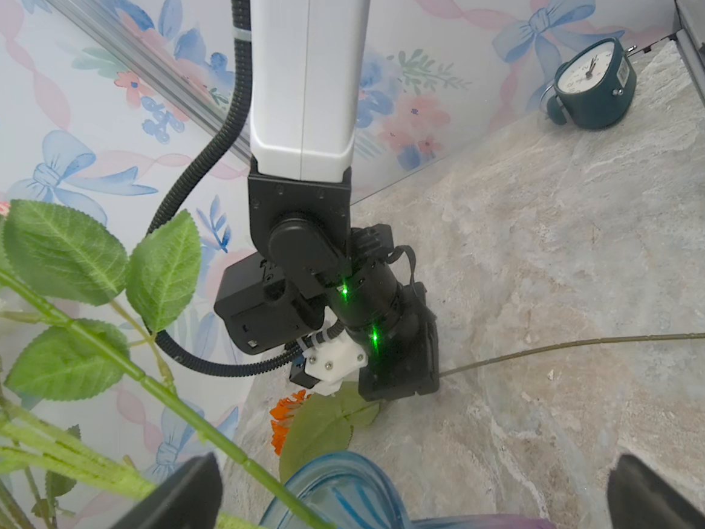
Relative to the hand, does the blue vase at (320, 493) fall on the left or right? Left.
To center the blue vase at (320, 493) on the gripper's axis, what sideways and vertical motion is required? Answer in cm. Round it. Left 4 centimetres / down 10 centimetres.
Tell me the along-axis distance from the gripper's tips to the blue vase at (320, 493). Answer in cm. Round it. 6 centimetres.
